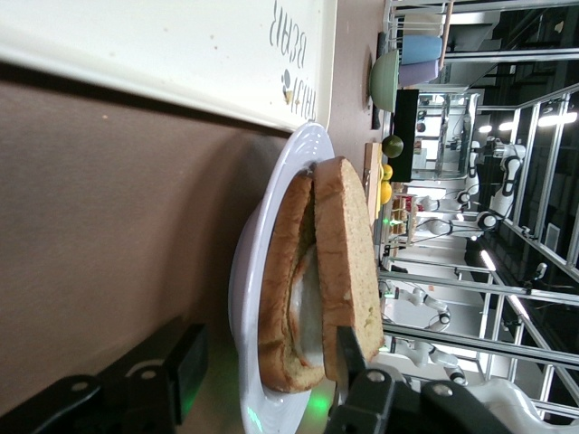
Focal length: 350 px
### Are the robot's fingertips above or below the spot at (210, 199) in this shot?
Below.

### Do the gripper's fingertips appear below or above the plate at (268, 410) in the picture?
Above.

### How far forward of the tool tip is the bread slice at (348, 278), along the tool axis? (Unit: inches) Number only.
1.7

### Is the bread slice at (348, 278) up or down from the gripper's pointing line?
up

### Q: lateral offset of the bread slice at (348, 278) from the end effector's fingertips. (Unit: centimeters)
right: 4.3

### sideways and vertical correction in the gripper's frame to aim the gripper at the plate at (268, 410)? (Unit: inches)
left: 0.2, down: 2.2

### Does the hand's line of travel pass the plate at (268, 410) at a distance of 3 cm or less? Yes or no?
No.

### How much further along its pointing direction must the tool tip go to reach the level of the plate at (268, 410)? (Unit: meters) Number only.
0.041

